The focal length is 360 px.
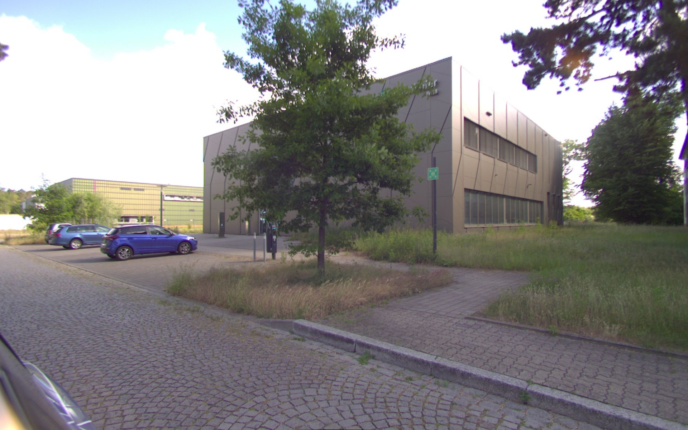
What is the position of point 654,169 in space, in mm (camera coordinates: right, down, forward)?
(33936, -4655, 38439)

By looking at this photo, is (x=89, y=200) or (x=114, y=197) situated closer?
(x=89, y=200)

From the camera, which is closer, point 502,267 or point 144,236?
point 502,267

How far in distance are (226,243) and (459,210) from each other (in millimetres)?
14702

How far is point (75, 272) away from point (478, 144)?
2147 cm

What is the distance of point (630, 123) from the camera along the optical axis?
40958mm

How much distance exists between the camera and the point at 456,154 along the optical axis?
19.5 m

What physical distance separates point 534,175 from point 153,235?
30835mm

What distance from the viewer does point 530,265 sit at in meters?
10.1

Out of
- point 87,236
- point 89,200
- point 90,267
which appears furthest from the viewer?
point 89,200

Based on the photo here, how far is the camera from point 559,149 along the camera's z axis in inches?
1596

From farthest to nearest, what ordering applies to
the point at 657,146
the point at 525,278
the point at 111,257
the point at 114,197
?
the point at 114,197
the point at 657,146
the point at 111,257
the point at 525,278

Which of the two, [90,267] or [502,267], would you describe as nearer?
[502,267]

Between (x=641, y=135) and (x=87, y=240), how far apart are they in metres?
52.4

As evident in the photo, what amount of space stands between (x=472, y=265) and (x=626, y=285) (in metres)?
5.10

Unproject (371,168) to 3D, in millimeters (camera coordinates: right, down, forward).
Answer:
(583, -794, 6414)

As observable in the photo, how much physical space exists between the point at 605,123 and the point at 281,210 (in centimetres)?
4990

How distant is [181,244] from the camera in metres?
17.0

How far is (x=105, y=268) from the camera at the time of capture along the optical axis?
13.0m

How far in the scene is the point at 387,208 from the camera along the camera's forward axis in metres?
9.02

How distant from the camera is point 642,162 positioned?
3943 cm

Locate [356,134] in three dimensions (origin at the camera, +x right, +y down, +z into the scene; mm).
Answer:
(410, -1790, 8271)

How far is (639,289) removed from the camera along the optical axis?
17.4 feet
